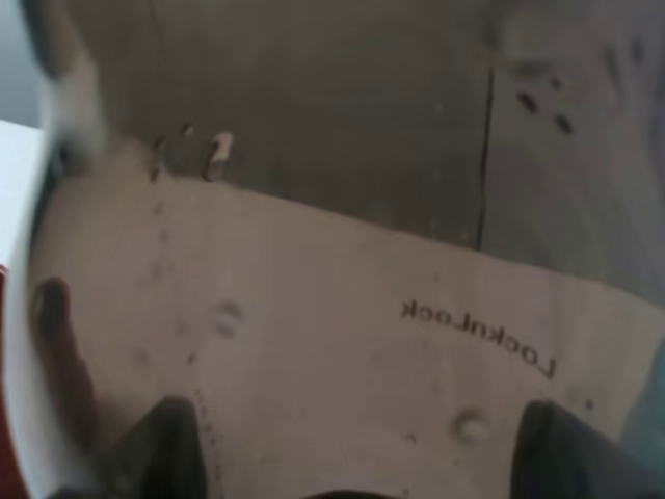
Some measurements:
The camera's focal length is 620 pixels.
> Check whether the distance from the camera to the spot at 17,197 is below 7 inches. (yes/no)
No
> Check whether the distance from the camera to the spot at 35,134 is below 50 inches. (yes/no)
Yes
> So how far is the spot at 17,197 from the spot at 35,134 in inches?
4.0 inches
